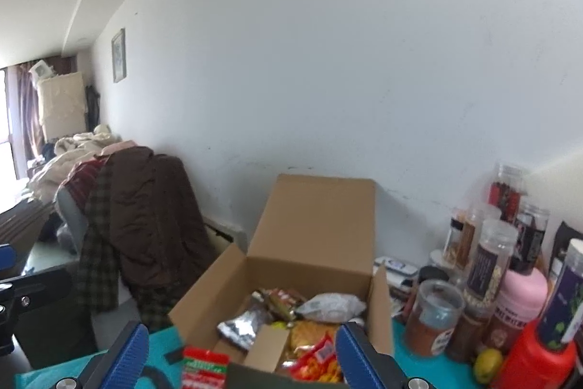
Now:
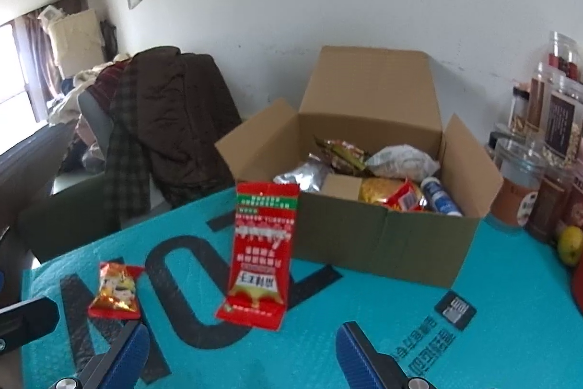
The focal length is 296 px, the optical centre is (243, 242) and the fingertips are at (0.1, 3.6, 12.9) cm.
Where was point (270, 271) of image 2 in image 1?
out of view
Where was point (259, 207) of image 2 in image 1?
[199, 369]
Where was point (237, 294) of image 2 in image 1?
out of view
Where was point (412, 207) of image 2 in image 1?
[325, 359]
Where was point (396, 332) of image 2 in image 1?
out of view
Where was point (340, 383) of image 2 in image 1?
out of view
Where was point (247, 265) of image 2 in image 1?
out of view
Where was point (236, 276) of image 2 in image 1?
out of view
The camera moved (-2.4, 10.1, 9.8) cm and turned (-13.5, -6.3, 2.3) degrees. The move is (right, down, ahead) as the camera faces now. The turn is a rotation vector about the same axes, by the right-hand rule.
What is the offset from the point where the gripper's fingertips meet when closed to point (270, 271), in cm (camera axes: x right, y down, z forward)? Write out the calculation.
Same point in image 1: out of view, so can't triangulate
Depth by eye ≈ 25.5 cm
Right of the camera = (x - centre x) * depth / focal length = (270 - 243) * 25.5 / 296 = 2.3 cm
Down from the camera = (y - centre y) * depth / focal length = (271 - 242) * 25.5 / 296 = 2.5 cm
From the fingertips = (right, down, depth) - fingertips = (2.3, 2.5, 25.5) - (0.1, 3.6, 12.9) = (2.2, -1.1, 12.6) cm
Between the fingers? no
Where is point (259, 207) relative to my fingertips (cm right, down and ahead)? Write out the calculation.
Same point in image 1: (199, 369)
Lens distortion: too large to triangulate
Depth by eye ≈ 25.6 cm
Right of the camera = (x - centre x) * depth / focal length = (259 - 243) * 25.6 / 296 = 1.4 cm
Down from the camera = (y - centre y) * depth / focal length = (207 - 242) * 25.6 / 296 = -3.0 cm
From the fingertips = (right, down, depth) - fingertips = (1.4, -3.0, 25.6) - (0.1, 3.6, 12.9) = (1.3, -6.6, 12.7) cm
Between the fingers? no
